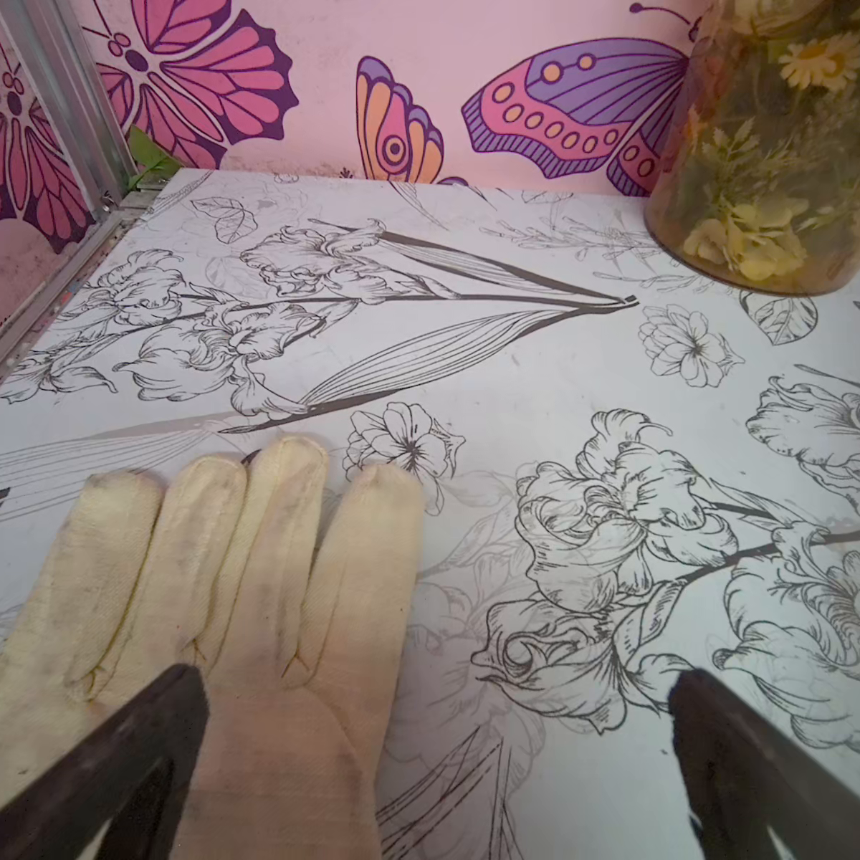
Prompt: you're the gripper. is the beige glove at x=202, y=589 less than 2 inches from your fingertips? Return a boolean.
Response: False

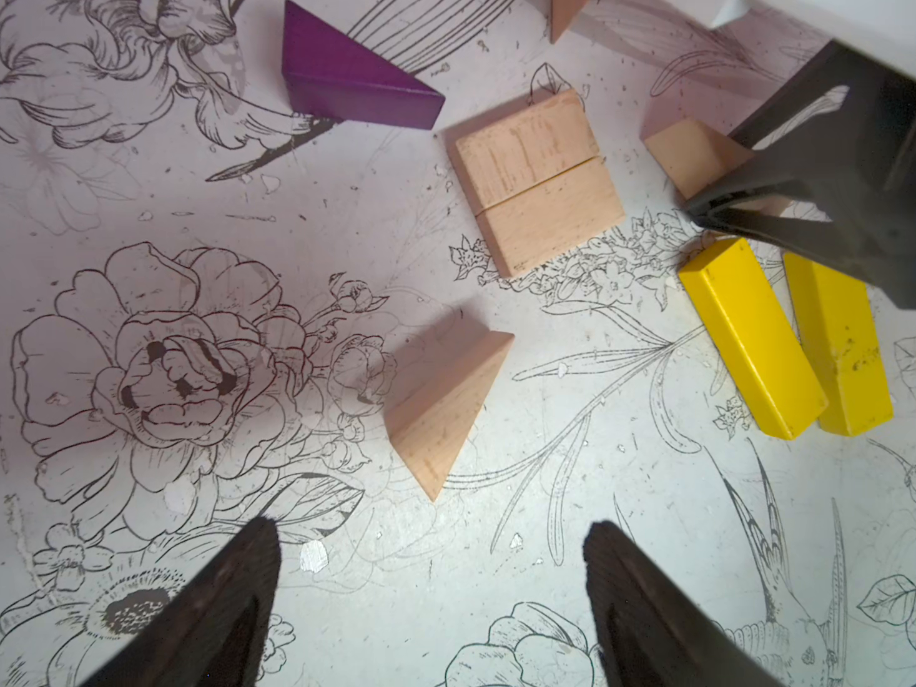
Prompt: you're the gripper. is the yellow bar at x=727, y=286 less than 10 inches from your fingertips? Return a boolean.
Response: True

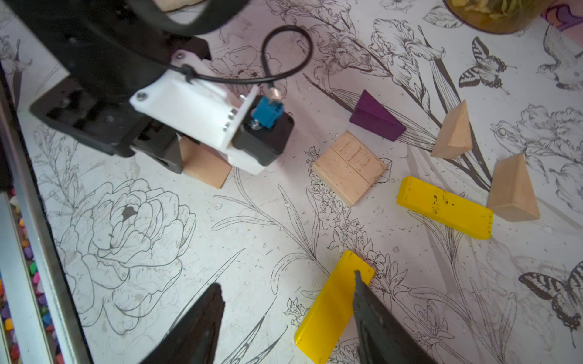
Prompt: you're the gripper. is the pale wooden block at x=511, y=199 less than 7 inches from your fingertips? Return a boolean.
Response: False

